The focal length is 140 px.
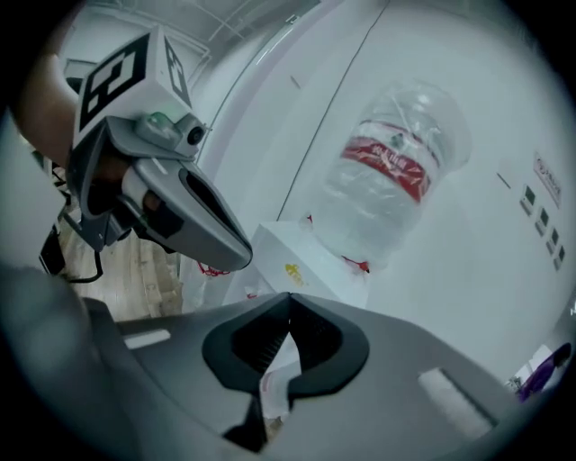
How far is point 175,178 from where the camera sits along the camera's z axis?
0.068 metres

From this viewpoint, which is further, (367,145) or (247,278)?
(247,278)

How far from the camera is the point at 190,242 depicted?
0.231ft

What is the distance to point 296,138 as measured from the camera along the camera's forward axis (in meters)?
0.565

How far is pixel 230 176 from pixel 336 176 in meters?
0.566

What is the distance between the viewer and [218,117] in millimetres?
427

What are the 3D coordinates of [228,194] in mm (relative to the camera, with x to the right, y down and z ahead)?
(-330, -181, 687)

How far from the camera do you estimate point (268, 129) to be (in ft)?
1.953

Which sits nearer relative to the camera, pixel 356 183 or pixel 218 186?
pixel 356 183

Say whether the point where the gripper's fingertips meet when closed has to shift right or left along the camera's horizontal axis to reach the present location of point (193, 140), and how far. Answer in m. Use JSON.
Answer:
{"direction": "left", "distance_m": 0.072}

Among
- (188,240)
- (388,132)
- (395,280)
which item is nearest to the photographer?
(188,240)

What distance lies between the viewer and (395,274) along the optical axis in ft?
1.225

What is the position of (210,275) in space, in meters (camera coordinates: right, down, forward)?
(-0.342, 0.206, 0.521)

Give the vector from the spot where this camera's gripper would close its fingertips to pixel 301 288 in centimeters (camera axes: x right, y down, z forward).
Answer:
(3.0, 6.4, 14.3)

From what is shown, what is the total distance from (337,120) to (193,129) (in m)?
0.588

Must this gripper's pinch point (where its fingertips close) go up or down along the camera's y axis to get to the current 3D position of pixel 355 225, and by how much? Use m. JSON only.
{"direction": "up", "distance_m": 0.058}

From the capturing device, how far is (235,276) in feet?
1.256

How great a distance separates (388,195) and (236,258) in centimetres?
24.3

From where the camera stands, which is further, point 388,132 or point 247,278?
point 247,278

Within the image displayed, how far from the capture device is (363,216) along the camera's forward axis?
231 mm

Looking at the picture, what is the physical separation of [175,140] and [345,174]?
25.8cm

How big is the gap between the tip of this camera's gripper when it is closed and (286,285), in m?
0.176

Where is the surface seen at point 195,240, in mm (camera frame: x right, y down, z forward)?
(-56, 8, 71)

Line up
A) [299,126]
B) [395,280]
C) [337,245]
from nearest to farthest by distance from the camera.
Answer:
[337,245], [395,280], [299,126]

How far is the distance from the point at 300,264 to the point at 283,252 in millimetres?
42

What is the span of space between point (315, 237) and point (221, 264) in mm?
277

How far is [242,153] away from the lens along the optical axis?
0.598 m
